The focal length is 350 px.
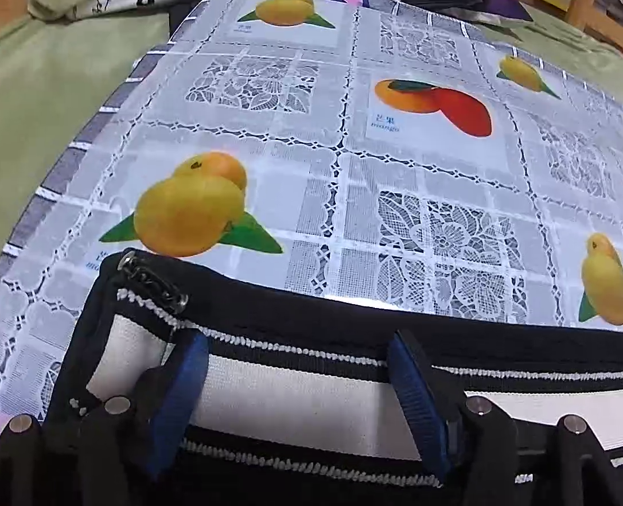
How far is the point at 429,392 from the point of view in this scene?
8.3cm

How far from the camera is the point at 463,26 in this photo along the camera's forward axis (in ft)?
1.068

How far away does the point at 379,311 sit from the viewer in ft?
0.431

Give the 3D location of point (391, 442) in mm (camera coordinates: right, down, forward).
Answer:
(28, 64, 105)

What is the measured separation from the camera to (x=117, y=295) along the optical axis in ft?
0.345

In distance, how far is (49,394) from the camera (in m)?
0.101

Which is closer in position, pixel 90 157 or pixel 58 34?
pixel 90 157

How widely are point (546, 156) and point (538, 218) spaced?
69 mm

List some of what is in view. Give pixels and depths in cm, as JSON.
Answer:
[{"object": "fruit-print cloth", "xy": [418, 168], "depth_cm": 18.1}]

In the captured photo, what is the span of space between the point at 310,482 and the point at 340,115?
187mm

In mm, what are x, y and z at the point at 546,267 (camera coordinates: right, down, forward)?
(125, 8, 157)

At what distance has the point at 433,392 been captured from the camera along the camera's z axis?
0.083 m

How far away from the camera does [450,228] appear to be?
16.3cm

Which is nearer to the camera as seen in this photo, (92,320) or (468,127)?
(92,320)

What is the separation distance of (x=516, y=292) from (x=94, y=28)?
502mm

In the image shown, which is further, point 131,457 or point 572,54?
point 572,54

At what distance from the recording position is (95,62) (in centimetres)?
25.7

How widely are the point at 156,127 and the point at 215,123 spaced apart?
3.6cm
